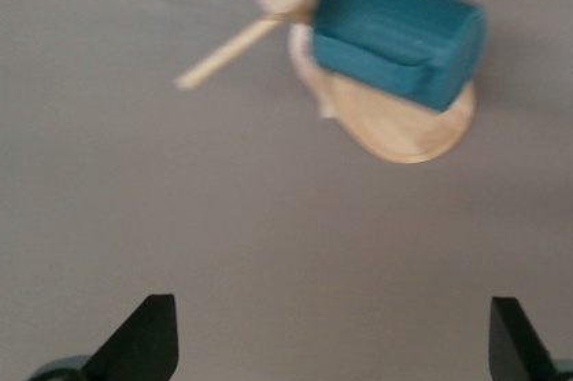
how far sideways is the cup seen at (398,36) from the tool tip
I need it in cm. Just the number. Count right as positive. 2.9
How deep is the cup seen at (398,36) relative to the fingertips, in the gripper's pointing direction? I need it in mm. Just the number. 170
